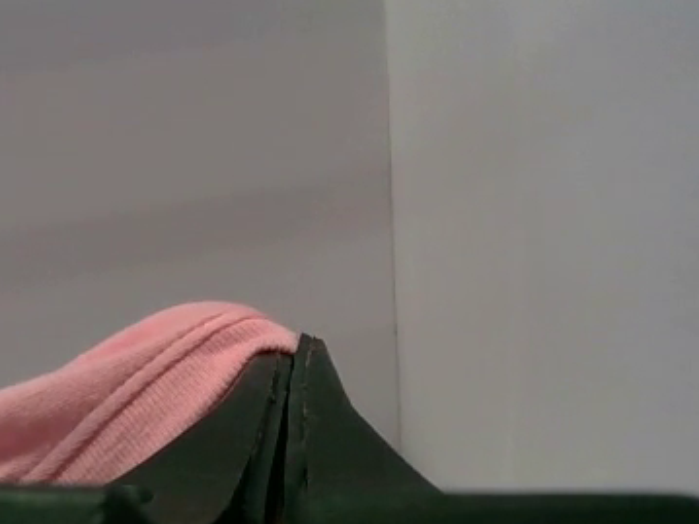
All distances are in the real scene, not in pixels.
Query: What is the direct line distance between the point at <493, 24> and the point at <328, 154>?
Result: 24.6 centimeters.
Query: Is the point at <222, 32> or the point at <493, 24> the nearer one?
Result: The point at <493, 24>.
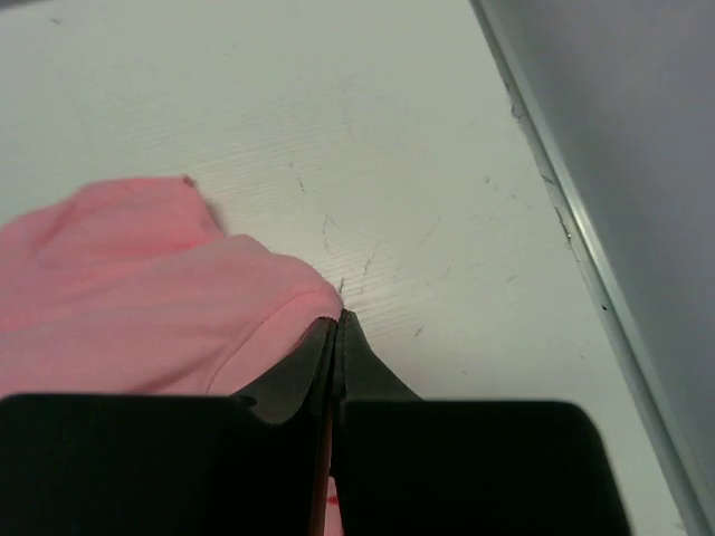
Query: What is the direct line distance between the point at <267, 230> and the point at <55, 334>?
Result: 14.7 centimeters.
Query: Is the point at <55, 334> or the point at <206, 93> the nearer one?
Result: The point at <55, 334>.
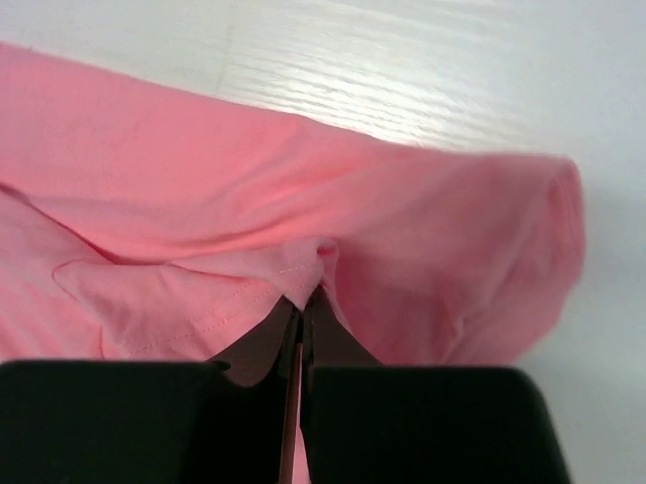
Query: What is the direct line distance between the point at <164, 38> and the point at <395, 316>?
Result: 16.5 centimeters.
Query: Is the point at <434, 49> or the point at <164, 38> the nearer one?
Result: The point at <434, 49>.
